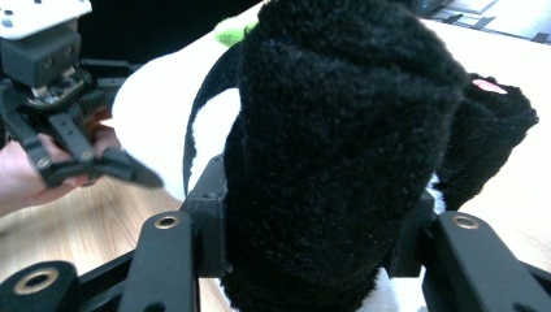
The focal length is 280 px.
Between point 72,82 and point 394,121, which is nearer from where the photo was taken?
point 394,121

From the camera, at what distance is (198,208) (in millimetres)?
69

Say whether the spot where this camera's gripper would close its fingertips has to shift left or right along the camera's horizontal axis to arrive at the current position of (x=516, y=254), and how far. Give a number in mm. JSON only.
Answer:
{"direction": "right", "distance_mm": 157}

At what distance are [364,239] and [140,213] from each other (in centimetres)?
28.5

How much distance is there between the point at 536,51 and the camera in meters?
0.306

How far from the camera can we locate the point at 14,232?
1.055 feet

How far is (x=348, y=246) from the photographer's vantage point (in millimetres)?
62

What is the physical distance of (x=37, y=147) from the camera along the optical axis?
18.9cm

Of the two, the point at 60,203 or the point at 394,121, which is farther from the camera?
the point at 60,203

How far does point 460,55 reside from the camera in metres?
0.331

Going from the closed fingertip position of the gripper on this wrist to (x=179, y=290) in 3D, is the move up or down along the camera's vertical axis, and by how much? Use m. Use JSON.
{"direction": "down", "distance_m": 0.016}

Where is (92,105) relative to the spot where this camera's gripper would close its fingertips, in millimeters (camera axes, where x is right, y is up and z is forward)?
(-145, 44, 98)

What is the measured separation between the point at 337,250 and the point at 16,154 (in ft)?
0.848

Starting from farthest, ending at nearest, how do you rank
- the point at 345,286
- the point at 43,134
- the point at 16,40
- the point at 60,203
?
the point at 60,203, the point at 43,134, the point at 16,40, the point at 345,286

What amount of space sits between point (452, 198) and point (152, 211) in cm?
27.7

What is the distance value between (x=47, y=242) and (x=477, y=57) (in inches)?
20.40

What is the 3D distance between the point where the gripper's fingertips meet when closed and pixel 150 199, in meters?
0.243

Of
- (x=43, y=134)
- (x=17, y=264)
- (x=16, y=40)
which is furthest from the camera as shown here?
(x=17, y=264)

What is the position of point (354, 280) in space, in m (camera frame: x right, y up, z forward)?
(0.020, -0.031, 0.070)

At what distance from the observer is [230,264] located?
0.076 metres

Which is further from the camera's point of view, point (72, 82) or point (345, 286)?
point (72, 82)

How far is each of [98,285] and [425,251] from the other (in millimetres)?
77

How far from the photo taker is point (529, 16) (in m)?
1.320

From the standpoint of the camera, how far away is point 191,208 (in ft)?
0.228

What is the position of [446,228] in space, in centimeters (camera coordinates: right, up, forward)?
(4.0, -1.7, 6.5)

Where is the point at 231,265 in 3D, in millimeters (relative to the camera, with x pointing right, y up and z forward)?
(-12, -30, 76)

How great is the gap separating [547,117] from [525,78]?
5.7 cm
